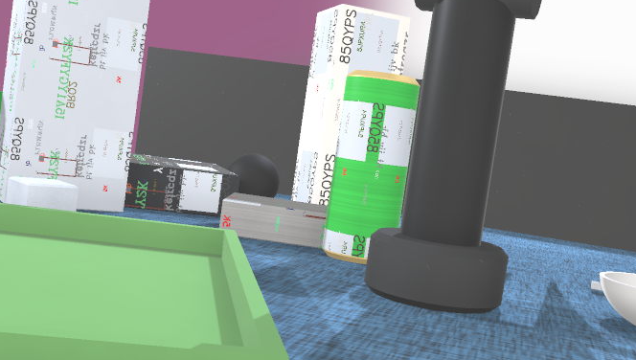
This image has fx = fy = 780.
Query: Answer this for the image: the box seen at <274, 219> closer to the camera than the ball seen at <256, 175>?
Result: yes
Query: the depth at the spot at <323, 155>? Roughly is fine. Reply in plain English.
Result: I'd say 70 centimetres.
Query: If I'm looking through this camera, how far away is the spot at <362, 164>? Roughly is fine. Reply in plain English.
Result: The depth is 54 centimetres.
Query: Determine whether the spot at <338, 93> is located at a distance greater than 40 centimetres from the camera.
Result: yes
